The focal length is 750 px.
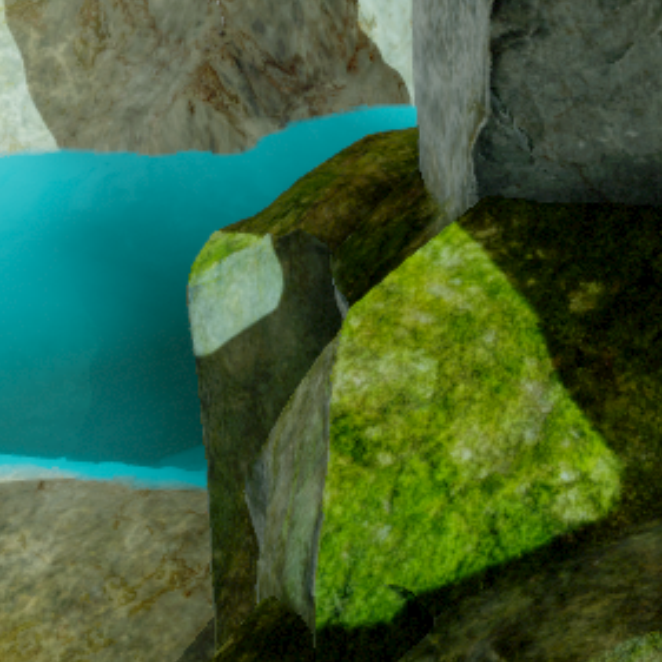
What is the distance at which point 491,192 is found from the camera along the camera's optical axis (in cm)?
517

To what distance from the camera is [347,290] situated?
22.7 feet

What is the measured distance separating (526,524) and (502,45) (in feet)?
9.04

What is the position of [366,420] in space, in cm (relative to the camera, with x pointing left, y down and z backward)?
(-23, 49, -426)

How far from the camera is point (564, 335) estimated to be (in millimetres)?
4302

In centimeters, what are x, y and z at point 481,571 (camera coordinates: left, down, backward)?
(-74, 113, -354)

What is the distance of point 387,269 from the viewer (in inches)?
259

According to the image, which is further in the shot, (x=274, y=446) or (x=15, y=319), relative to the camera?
(x=15, y=319)

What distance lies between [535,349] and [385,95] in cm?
2020

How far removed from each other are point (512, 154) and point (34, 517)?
36.9 feet

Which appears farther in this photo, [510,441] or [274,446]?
[274,446]

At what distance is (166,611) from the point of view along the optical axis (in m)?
11.6

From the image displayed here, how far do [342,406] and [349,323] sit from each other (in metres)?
0.66

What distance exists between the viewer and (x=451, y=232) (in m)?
5.08

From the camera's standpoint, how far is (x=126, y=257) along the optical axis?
24052 millimetres

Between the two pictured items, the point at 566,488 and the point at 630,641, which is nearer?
the point at 630,641

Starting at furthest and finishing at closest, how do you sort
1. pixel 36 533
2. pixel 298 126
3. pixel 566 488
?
pixel 298 126
pixel 36 533
pixel 566 488

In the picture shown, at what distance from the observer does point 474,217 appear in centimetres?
508

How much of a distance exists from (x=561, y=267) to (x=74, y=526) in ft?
35.1

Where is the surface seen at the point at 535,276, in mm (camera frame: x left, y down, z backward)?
(-1332, -350, -4651)

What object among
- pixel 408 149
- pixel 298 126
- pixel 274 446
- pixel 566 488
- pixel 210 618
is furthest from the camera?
pixel 298 126

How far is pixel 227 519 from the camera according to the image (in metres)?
9.75

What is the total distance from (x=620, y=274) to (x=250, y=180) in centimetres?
1911
